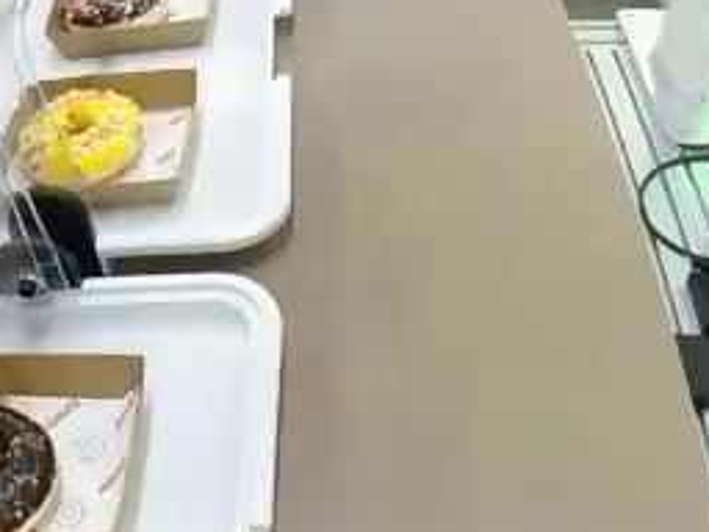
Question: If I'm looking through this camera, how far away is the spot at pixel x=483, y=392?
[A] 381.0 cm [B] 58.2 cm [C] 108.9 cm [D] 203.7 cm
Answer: [B]

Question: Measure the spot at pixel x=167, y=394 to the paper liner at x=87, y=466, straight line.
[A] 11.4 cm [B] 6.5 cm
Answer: [B]

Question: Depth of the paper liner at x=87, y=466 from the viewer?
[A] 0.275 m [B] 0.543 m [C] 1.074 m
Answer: [B]

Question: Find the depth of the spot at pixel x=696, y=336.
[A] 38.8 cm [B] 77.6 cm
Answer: [B]

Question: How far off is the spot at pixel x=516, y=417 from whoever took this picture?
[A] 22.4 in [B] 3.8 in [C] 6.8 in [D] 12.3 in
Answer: [A]

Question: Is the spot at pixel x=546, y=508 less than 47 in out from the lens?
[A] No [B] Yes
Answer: [B]

